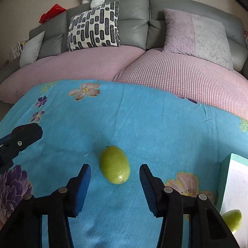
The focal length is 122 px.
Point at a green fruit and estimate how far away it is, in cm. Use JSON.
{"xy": [114, 164], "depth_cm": 14.1}
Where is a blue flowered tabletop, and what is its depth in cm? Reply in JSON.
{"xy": [154, 122], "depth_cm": 20.5}
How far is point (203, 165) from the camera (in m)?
0.146
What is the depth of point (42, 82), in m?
0.471
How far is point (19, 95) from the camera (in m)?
0.622
